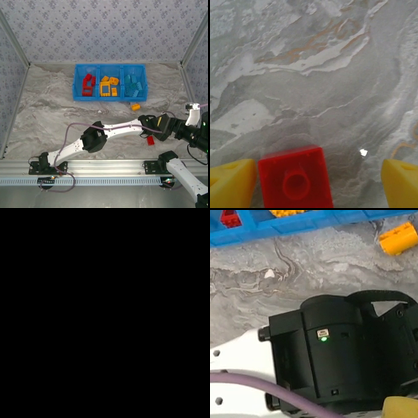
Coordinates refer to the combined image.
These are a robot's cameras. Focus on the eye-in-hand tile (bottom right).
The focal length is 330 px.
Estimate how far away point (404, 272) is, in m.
0.456
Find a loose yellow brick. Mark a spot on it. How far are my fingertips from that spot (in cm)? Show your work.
Where the fingertips would meet: at (270, 414), depth ≈ 9.3 cm
Loose yellow brick: at (398, 238), depth ≈ 44.4 cm
Forward = object depth - fingertip depth = 44.4 - 9.3 = 35.1 cm
Right of the fingertips ≈ 17.7 cm
Down from the fingertips ≈ -10.6 cm
Distance = √(forward² + right² + down²) = √(35.1² + 17.7² + (-10.6)²) = 40.7 cm
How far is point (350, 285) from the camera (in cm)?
49.4
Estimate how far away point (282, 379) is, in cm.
21.9
